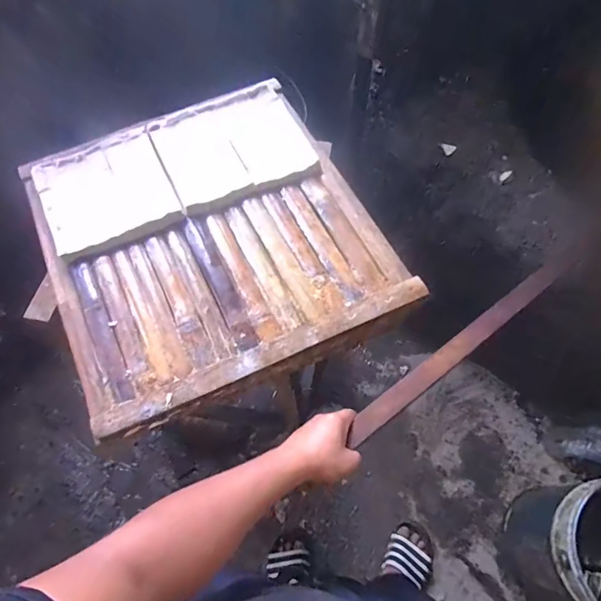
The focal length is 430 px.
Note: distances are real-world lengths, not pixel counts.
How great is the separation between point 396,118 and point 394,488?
105.0cm

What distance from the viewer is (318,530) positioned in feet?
4.20

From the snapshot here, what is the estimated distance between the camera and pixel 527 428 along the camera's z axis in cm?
131.7

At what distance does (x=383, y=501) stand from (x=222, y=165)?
41.52 inches

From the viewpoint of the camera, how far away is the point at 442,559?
4.078 feet

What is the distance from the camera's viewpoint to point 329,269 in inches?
28.95

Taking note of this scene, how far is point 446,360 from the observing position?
26.70 inches

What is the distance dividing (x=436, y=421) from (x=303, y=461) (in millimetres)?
915

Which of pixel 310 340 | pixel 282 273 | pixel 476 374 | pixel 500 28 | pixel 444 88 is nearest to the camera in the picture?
pixel 310 340

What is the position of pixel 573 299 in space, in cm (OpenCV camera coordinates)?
(73.5, 0.0, 122.3)

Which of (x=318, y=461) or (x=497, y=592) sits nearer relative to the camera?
(x=318, y=461)

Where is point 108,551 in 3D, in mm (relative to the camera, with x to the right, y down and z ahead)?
(-165, 215, 356)

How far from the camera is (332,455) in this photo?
1.915 feet

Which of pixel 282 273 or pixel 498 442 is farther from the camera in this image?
pixel 498 442

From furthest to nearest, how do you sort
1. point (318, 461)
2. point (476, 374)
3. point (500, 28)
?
point (476, 374) > point (500, 28) > point (318, 461)

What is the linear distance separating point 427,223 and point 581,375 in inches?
23.04

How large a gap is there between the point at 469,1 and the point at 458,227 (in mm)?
484

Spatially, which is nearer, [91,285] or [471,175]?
[91,285]

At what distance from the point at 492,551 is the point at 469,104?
1.15 metres

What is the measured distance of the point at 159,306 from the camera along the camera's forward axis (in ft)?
2.34

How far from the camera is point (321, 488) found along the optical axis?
1.34m

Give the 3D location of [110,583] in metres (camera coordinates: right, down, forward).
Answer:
(-0.155, 0.230, 0.337)

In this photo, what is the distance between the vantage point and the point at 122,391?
25.53 inches
